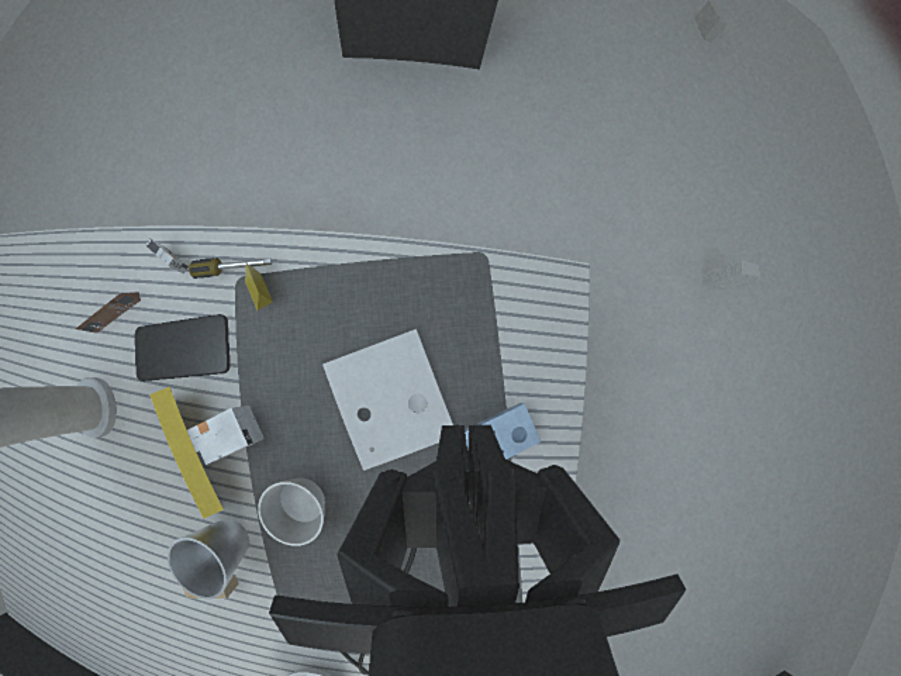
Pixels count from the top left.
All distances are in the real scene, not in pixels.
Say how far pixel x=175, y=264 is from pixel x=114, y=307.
roughly 123 millimetres
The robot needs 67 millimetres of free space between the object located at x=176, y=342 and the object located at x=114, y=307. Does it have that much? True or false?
false
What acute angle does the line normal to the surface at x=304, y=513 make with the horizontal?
roughly 88 deg
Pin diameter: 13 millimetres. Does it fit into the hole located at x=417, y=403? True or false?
true
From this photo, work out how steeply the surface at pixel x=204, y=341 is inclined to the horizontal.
roughly 0 deg
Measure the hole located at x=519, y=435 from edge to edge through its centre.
roughly 21 millimetres
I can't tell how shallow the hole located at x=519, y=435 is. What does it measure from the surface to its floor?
roughly 14 millimetres
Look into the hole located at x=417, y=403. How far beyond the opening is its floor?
roughly 7 millimetres
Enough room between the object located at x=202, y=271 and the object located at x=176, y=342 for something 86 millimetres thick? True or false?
false
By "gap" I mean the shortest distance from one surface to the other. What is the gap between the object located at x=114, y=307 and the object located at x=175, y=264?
roughly 64 millimetres
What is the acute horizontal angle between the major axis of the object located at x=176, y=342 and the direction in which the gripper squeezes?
roughly 6 deg
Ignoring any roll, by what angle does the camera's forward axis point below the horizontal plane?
roughly 81 deg
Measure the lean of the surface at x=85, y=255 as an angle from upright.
roughly 90 deg
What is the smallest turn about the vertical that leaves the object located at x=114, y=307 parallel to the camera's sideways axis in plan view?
roughly 28 deg
